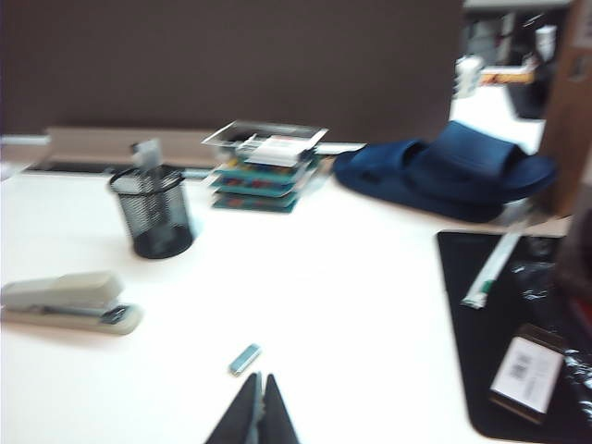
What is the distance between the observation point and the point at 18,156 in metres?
0.873

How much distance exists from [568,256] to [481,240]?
11.7 cm

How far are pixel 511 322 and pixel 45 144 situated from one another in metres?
0.955

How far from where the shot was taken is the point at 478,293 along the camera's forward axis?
446 mm

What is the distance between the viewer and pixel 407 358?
390mm

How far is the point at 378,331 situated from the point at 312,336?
0.066 metres

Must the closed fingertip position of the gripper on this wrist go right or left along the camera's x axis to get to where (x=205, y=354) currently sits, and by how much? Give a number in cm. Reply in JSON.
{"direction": "left", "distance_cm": 8.3}

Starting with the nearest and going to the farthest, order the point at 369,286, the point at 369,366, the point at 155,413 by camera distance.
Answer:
the point at 155,413
the point at 369,366
the point at 369,286

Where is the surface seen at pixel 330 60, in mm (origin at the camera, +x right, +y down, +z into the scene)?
(50, -272, 717)

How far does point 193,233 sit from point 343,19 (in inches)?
16.39

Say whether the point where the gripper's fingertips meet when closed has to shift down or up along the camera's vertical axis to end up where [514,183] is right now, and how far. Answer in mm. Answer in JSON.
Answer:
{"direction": "up", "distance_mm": 84}

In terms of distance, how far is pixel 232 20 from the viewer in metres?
0.709

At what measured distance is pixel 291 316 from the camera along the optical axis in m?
0.443

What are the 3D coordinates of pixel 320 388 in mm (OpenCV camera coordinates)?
(17, 146, 368)

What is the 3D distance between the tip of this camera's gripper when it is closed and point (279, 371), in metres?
0.306

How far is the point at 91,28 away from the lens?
0.757 metres

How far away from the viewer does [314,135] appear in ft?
2.155

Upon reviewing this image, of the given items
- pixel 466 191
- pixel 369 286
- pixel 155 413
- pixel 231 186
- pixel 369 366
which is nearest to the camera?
pixel 155 413

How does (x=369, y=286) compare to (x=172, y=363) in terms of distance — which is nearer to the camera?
(x=172, y=363)

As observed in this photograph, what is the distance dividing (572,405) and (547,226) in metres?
0.289

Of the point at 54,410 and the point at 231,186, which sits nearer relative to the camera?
the point at 54,410

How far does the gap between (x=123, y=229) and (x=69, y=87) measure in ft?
1.321

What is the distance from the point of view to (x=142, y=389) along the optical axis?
0.375m

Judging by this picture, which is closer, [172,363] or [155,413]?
[155,413]

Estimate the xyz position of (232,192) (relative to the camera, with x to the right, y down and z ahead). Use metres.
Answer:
(-0.107, -0.043, 0.653)

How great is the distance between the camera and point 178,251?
0.550 metres

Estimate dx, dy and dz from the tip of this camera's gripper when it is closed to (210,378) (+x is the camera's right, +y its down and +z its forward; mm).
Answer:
(-73, 106, 285)
